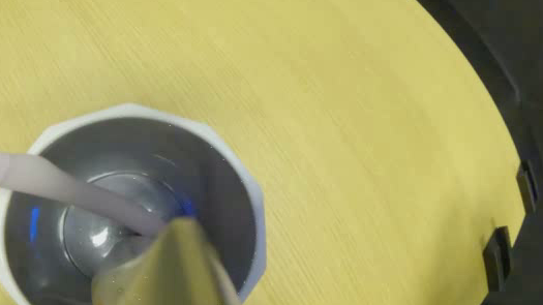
**How distant is the white cup seen at (46, 145) from the wooden table seen at (291, 54)? Measure in cm.**
26.9

**depth check: the surface at (207, 16) beyond the white cup seen at (46, 145)?**
yes

**Depth to the wooden table seen at (291, 54), please. Measure in cm.**
31.1

**What distance is the surface at (326, 223) from the camera at? Measure in cm.**
27.0

